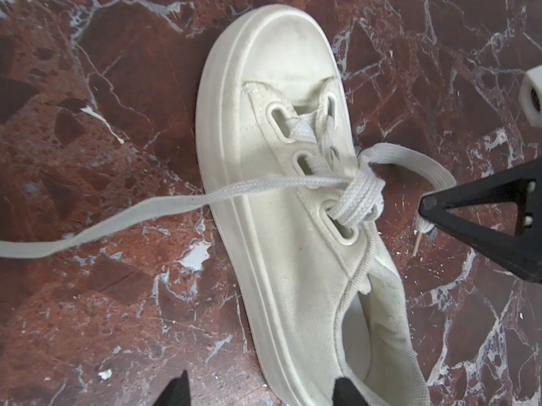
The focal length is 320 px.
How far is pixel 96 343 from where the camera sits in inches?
6.70

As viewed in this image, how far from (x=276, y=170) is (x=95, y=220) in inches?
4.14

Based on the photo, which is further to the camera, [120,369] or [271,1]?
[271,1]

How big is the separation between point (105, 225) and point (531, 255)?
0.795 feet

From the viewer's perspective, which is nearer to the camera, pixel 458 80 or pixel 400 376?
pixel 400 376

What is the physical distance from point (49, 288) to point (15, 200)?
4.6 centimetres

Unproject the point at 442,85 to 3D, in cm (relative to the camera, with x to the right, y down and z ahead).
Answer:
(17.8, -11.5, 34.2)

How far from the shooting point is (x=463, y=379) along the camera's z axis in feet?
1.039

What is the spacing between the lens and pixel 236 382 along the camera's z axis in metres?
0.206

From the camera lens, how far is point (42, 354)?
0.518 ft

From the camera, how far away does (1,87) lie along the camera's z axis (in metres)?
0.161

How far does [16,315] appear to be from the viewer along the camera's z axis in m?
0.155

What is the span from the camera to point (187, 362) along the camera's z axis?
7.55 inches

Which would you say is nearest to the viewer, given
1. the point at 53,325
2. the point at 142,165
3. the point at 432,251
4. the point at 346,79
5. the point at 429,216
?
the point at 53,325

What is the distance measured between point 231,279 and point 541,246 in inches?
7.24

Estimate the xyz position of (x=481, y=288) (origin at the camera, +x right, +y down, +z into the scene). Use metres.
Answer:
(0.224, 0.086, 0.344)

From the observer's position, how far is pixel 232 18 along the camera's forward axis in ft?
0.755

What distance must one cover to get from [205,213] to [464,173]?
0.950 feet

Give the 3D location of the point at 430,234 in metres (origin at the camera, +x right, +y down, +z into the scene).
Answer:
(0.154, 0.029, 0.312)

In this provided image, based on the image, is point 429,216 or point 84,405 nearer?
point 84,405

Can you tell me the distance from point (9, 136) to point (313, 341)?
18.6 cm

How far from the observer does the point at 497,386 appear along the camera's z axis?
0.342 m

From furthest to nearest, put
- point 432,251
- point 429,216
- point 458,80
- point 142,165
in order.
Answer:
1. point 458,80
2. point 432,251
3. point 429,216
4. point 142,165
